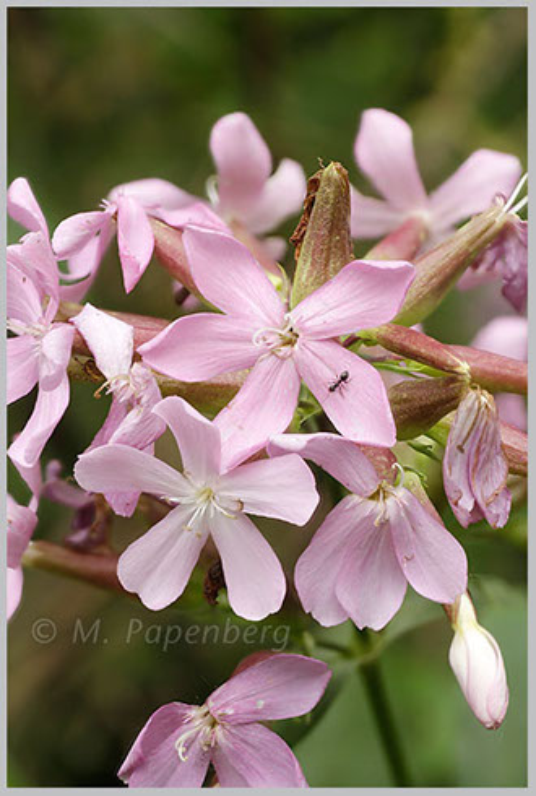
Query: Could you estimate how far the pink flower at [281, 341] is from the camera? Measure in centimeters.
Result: 14.9 cm
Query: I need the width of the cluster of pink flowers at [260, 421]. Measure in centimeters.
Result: 6.5 cm
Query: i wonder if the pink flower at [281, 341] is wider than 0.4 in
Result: Yes
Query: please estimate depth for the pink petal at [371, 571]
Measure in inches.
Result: 5.7 in
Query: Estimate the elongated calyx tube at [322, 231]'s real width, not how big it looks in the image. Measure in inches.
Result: 0.2 in
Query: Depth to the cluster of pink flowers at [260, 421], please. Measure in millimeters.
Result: 145 mm
